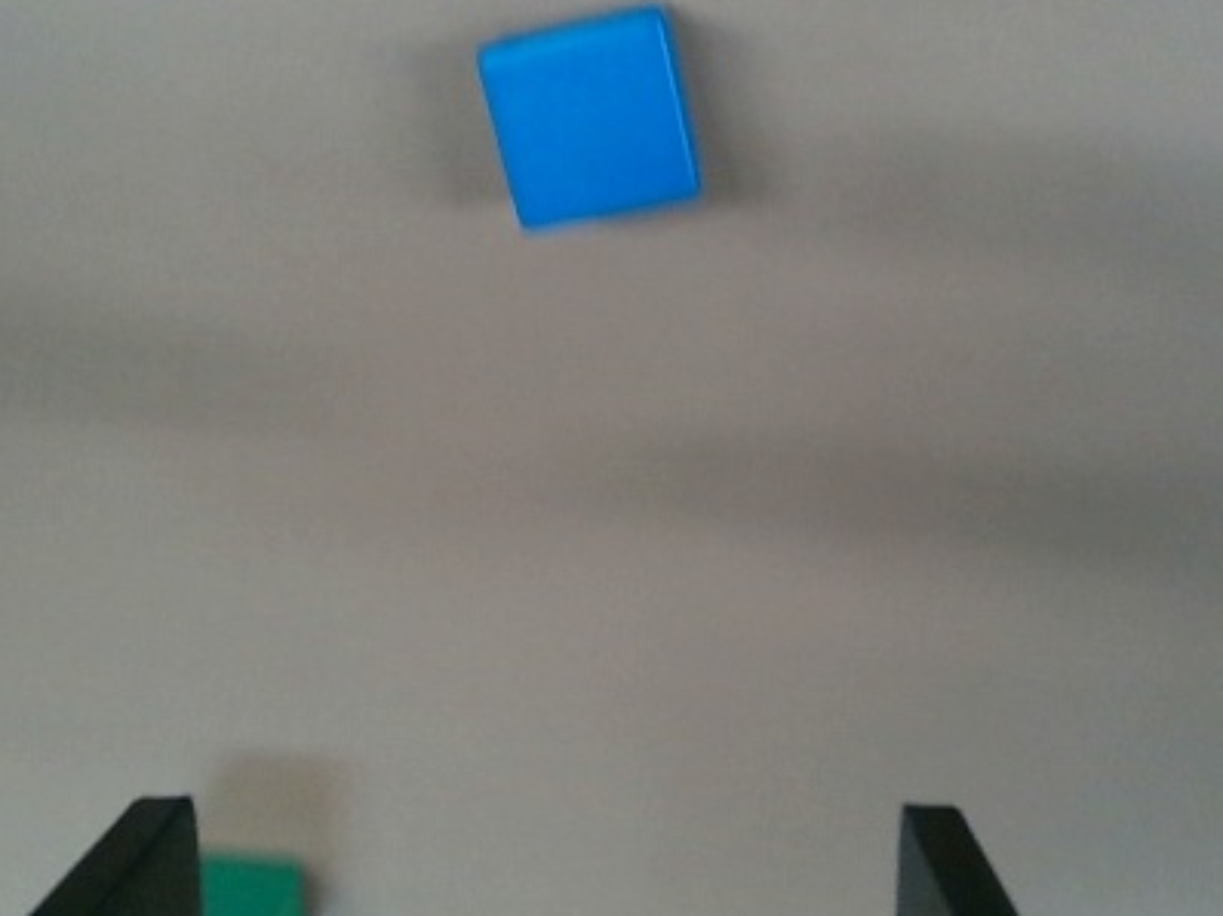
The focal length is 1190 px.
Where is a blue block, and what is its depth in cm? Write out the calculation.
Location: (588, 102)
Endpoints: (569, 22), (613, 214)
Size in pixels = sqrt((613 - 569)^2 + (214 - 22)^2) = 197 px
Real size ≈ 5.0 cm
Depth = focal length * real size / size in pixels = 1190 * 5.0 / 197 = 30.2 cm
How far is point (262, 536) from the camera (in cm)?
41.7
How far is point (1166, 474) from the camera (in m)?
0.398
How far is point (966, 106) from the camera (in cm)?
35.4
